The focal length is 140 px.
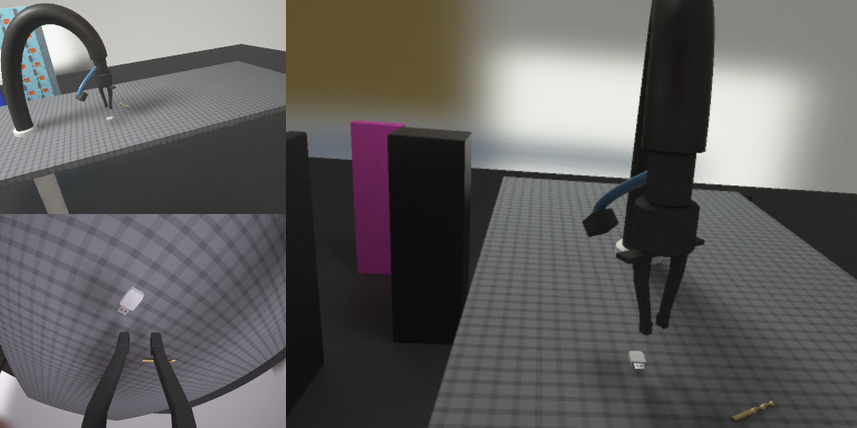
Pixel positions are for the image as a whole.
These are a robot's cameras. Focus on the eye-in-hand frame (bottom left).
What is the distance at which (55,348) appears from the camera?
0.235m

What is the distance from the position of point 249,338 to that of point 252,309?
0.084m

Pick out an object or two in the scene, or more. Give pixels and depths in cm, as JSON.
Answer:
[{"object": "USB stick", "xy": [130, 300], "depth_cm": 15.7}]

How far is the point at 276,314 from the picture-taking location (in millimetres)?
188

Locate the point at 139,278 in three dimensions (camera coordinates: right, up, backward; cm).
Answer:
(-0.4, 4.5, -14.8)

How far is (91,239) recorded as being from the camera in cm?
11.5

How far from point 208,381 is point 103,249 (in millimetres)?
420

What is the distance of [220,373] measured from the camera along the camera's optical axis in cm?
33.1

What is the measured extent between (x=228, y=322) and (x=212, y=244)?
127mm

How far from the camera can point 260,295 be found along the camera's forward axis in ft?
0.528

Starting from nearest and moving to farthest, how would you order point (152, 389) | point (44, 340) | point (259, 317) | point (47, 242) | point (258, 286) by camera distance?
point (47, 242) < point (258, 286) < point (259, 317) < point (44, 340) < point (152, 389)

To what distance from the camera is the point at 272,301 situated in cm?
16.8

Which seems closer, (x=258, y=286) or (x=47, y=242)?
(x=47, y=242)

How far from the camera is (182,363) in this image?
0.898 ft

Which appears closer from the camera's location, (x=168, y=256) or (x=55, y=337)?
(x=168, y=256)

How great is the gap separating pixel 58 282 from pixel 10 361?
14.82 inches

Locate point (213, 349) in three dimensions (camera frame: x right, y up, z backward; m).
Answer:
(0.134, -0.054, -0.247)

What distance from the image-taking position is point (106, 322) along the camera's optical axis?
189mm
